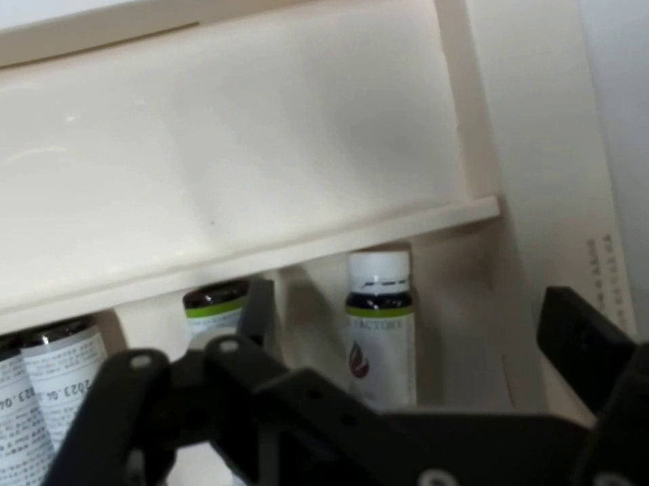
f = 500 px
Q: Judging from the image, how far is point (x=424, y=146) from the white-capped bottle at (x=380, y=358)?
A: ~7.9 cm
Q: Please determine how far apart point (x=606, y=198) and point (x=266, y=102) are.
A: Straight line: 12.0 cm.
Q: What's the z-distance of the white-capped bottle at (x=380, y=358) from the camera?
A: 17.4 cm.
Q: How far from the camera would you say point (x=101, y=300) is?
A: Around 16.9 cm.
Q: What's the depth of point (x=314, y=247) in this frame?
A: Close to 17.7 cm.
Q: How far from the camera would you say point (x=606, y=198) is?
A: That's 16.2 cm.
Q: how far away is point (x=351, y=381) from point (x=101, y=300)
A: Around 9.3 cm.
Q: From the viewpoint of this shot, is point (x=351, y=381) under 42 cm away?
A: yep
